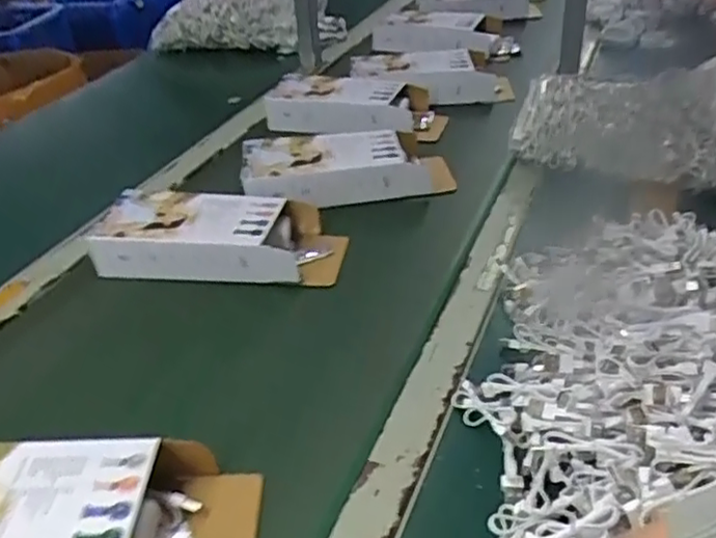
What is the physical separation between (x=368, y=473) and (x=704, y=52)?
3.232 ft

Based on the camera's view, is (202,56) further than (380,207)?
Yes

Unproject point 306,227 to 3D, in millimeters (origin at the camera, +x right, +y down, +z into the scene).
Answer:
(-57, -46, 741)

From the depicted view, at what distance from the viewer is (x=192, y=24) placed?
4.244 feet

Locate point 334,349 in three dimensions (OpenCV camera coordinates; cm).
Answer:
(-2.5, 8.7, 72.0)

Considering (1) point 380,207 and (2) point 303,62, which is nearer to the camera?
(1) point 380,207

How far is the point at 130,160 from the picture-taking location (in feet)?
5.318

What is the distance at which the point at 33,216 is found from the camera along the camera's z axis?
1795 millimetres

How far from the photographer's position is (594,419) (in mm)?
441

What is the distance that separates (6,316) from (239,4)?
2.707 ft

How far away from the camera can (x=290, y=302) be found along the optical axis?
0.685 meters

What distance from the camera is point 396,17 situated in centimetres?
125.8

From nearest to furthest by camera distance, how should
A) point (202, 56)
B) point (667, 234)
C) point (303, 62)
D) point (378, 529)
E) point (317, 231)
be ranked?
point (378, 529), point (667, 234), point (317, 231), point (303, 62), point (202, 56)

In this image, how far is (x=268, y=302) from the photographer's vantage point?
68.8cm

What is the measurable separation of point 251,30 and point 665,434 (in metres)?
1.093

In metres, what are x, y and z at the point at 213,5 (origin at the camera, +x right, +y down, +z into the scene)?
(-0.281, -0.510, 1.288)

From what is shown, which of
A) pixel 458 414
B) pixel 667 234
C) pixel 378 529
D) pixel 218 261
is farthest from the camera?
pixel 218 261

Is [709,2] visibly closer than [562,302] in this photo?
No

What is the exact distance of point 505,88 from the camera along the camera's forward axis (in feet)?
3.365

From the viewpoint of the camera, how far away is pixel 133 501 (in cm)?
42.1

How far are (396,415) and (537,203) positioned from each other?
415 mm

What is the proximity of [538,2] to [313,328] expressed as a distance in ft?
3.173

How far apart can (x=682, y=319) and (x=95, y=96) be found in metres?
1.422
